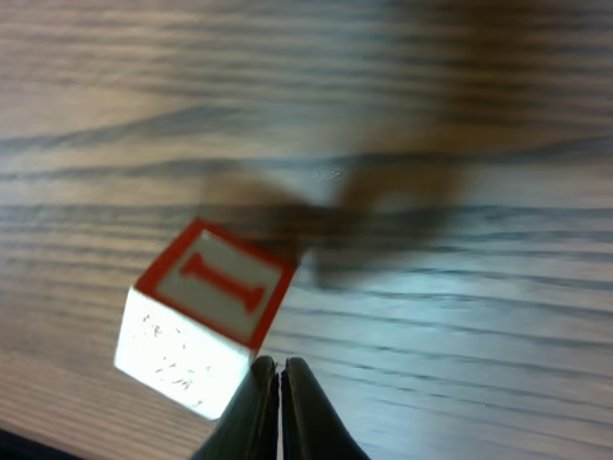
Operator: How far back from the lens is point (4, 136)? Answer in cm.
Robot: 11.0 centimeters
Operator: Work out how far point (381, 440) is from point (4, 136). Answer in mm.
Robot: 147 millimeters
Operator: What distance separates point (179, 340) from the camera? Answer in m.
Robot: 0.086 meters
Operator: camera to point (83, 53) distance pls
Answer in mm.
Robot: 90 millimeters
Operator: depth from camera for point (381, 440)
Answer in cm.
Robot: 13.6 centimeters
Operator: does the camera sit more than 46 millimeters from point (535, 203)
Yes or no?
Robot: yes
